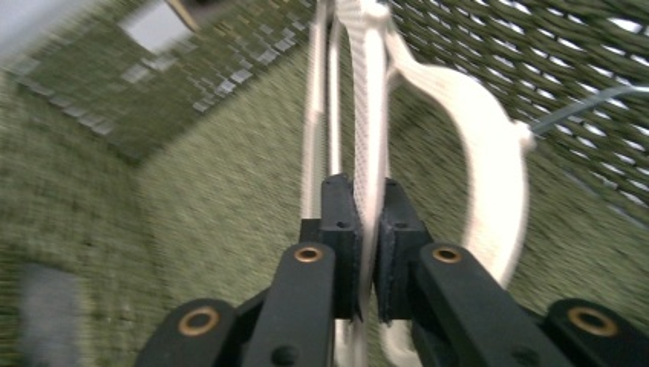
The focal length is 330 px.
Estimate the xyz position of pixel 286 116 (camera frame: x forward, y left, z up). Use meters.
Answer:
(0.277, 0.032, 0.055)

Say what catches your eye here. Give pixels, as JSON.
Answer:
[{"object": "white mesh strap", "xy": [374, 121]}]

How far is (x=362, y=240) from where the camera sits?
88mm

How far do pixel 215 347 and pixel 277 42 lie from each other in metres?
0.297

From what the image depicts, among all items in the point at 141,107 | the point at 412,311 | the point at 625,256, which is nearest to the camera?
the point at 412,311

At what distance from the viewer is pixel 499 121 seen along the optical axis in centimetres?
10.2

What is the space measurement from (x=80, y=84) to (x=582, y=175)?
338 mm

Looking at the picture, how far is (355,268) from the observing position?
0.270 feet

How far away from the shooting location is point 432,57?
0.241 meters

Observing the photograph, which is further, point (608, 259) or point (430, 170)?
point (430, 170)

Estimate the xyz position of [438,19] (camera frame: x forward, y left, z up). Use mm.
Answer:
(204, -70, 102)

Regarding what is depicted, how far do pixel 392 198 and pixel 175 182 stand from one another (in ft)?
0.794

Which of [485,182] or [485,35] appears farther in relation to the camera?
[485,35]

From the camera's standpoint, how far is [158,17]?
0.799 ft

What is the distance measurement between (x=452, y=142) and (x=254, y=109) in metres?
0.168

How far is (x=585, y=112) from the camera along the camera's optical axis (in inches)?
6.15

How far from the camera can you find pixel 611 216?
0.558 feet

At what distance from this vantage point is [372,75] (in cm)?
9.1
